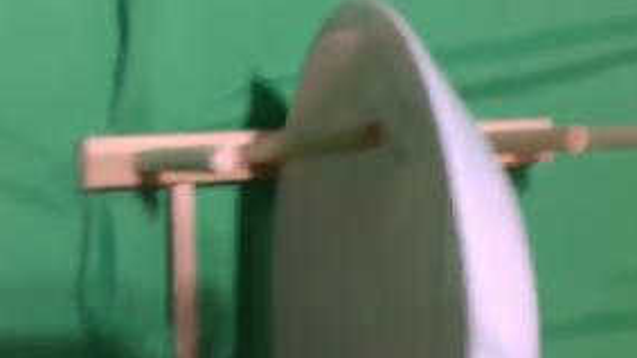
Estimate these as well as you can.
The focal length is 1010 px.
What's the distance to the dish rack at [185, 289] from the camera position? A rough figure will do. about 396 mm
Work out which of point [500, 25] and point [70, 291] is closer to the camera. point [70, 291]
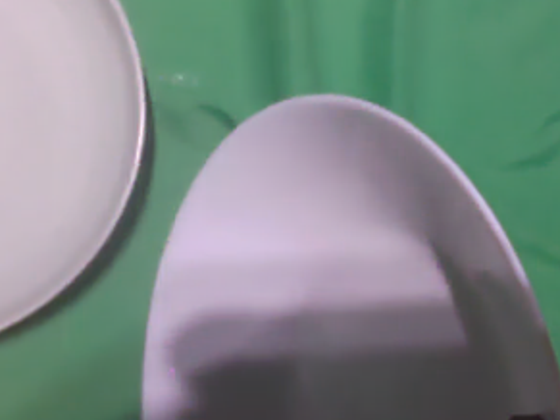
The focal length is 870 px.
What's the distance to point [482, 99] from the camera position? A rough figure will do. about 441 mm
